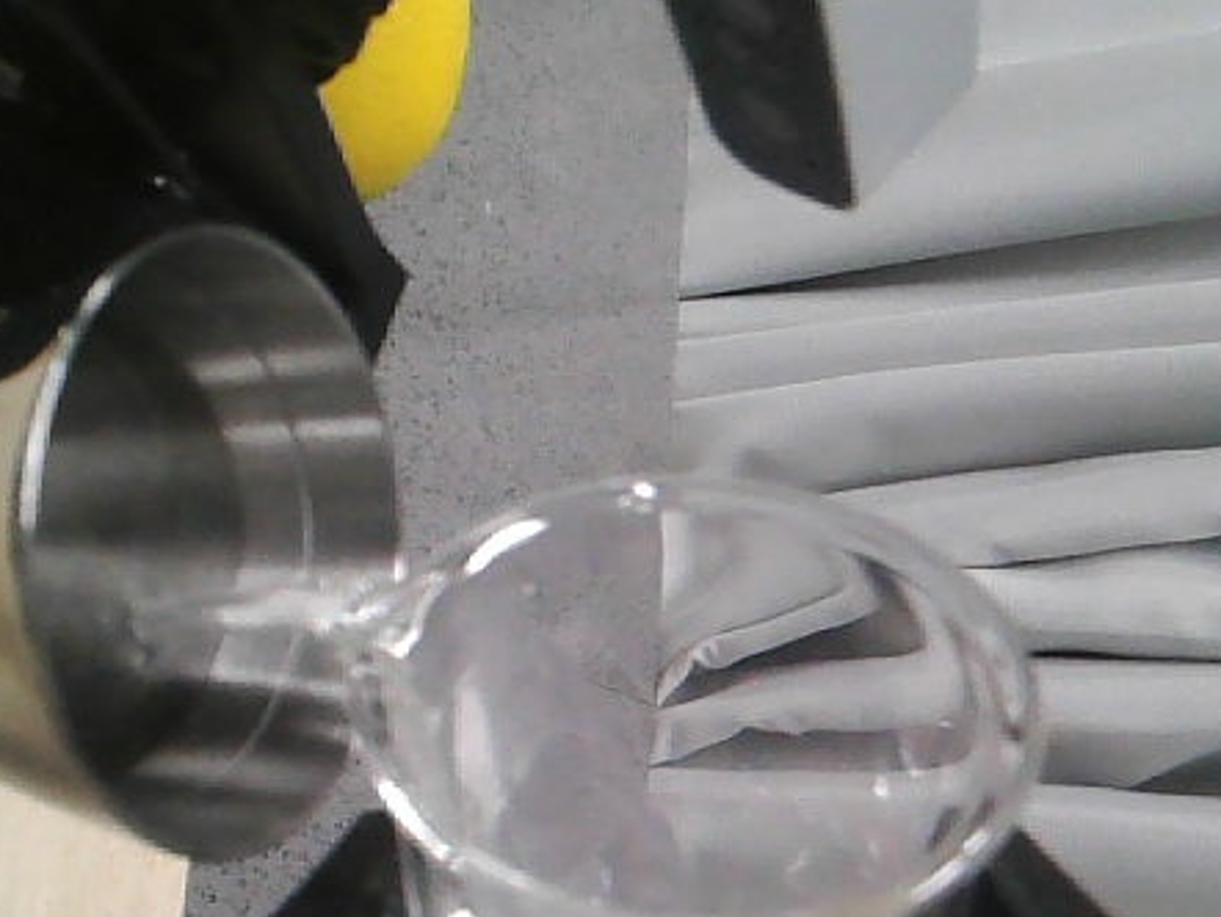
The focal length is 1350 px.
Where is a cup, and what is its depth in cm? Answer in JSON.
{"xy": [697, 733], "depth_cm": 12.6}
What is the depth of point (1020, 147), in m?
0.630
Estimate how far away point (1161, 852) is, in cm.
54.3
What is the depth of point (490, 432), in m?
0.483
